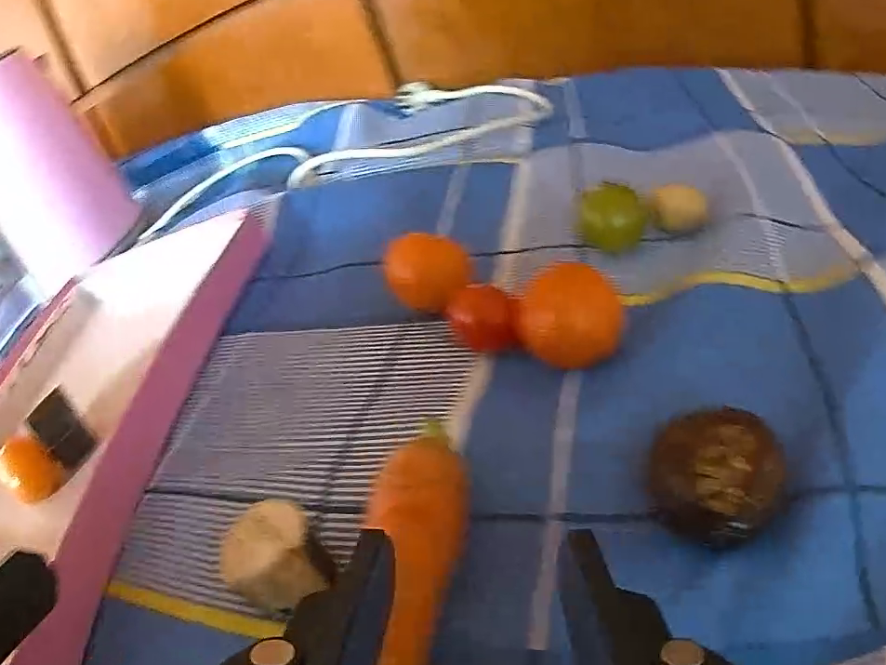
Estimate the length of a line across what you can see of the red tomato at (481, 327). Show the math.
Actual size ≈ 2.7 cm
Edges: (478, 283), (483, 352)
Size in the image = √((483 − 478)² + (352 − 283)²) = 69 px
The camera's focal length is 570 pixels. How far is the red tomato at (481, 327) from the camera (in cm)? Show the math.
Depth = focal length × actual size / size in the image = 570 × 2.7 / 69 = 22.3 cm
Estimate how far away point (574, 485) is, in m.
0.174
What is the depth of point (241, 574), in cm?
15.2
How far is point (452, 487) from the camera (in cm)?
16.1
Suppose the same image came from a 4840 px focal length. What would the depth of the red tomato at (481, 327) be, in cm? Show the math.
Depth = focal length × actual size / size in the image = 4840 × 2.7 / 69 = 189.4 cm
